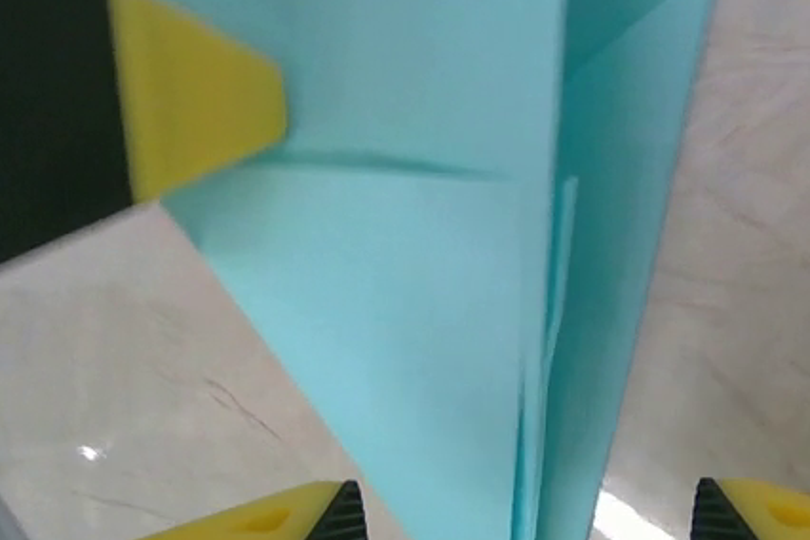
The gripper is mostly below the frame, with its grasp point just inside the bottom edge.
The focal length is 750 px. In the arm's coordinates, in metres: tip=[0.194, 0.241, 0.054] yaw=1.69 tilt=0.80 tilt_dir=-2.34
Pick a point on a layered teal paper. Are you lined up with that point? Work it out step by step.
Layered teal paper: at (544, 44)
Where the gripper would land if lowered vertically: (668, 464)
Error right in the picture ≈ -0.009 m
Error up in the picture ≈ 0.071 m
Picture right, in the arm's axes = (cos(yaw), sin(yaw)) = (cos(1.69), sin(1.69)) = (-0.119, 0.993)
Picture up, in the arm's axes = (-sin(yaw), cos(yaw)) = (-0.993, -0.119)
Move = error right × picture right + error up × picture up = -0.009 × (-0.119, 0.993) + 0.071 × (-0.993, -0.119) = (-0.069, -0.017) m
New position = tip + move = (0.194, 0.241) + (-0.069, -0.017) = (0.125, 0.224) m
Length of the move = √((-0.069)² + (-0.017)²) = 0.071 m
Lined up (within 0.02 m)? 0.071 ≥ 0.02, so no
